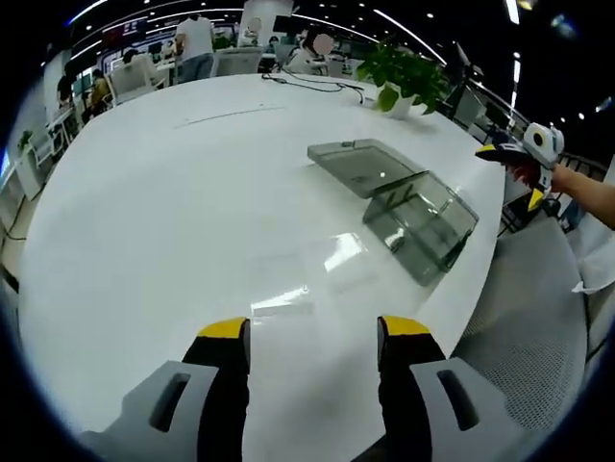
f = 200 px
From the viewpoint of this photo, the spot at [288, 89] is 59.1 cm away.
distance from the spot at [288, 89] to the spot at [260, 225] is roughly 62.4 cm
Measured from the camera, the spot at [342, 265] is 19.5 cm away.
Looking through the camera, the spot at [326, 228] is about 22.0 cm away.
The spot at [290, 141] sits 33.1 cm from the camera.
The spot at [240, 87] sits 56.0 cm from the camera.
